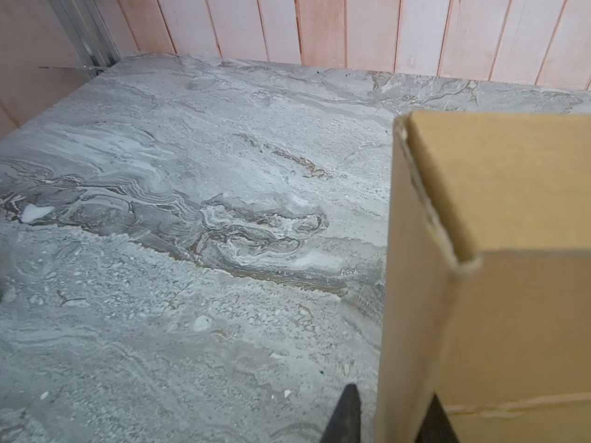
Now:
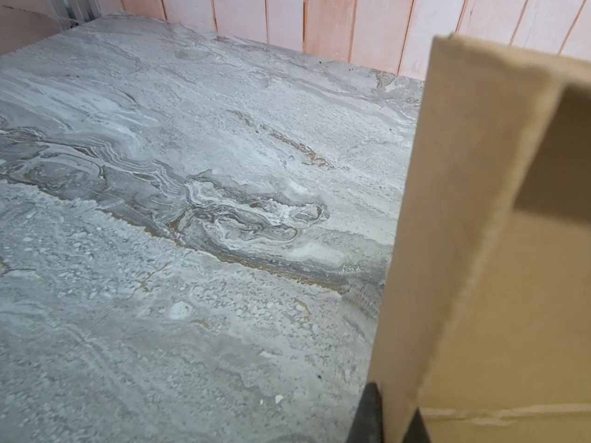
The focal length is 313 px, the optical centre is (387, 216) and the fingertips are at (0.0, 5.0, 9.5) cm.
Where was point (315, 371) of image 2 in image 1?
[317, 367]
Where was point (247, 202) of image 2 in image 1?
[254, 220]
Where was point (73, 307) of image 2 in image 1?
[117, 327]
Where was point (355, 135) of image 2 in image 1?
[353, 142]
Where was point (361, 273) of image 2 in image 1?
[358, 275]
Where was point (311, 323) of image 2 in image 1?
[313, 325]
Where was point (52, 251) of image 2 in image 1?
[97, 281]
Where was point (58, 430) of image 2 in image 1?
[114, 427]
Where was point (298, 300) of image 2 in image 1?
[302, 305]
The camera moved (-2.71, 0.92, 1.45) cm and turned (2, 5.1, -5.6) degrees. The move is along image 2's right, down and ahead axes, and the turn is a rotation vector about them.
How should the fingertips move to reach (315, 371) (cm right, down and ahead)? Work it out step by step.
Match in image 1: (317, 367)
Lens distortion: small
Without the rotation = (317, 367) rotated by (-2, -5.1, 5.6) degrees = (270, 376)
Shift in x = 270 - 315 = -45 px
Pixels from centre = 270 - 387 = -117 px
Depth = (focal length * move right - pixels from centre * move ahead) / shift = (313 * (-2.71) - (-117) * 1.45) / (-45) = (-848.23 - (-169.65)) / (-45) = -678.58 / (-45) = 15.1 cm
Right of the camera ≈ -3.5 cm
Down from the camera ≈ 7.0 cm
Offset = (right, down, depth) - fingertips = (-3.5, 7.0, 15.1) - (0.0, 5.0, 9.5) = (-3.5, 2.0, 5.6) cm
Would the fingertips close on that exact spot? no
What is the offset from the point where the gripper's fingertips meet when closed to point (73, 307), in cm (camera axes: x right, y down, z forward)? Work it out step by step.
Match in image 1: (117, 327)
Lens distortion: small
Without the rotation = (117, 327) rotated by (-2, -5.1, 5.6) degrees = (49, 319)
Shift in x = 49 - 73 = -24 px
Pixels from centre = 49 - 387 = -338 px
Depth = (focal length * move right - pixels from centre * move ahead) / shift = (313 * (-2.71) - (-338) * 1.45) / (-24) = (-848.23 - (-490.1)) / (-24) = -358.13 / (-24) = 14.9 cm
Right of the camera ≈ -15.0 cm
Down from the camera ≈ 4.0 cm
Offset = (right, down, depth) - fingertips = (-15.0, 4.0, 14.9) - (0.0, 5.0, 9.5) = (-15.0, -1.0, 5.4) cm
Would the fingertips close on that exact spot? no
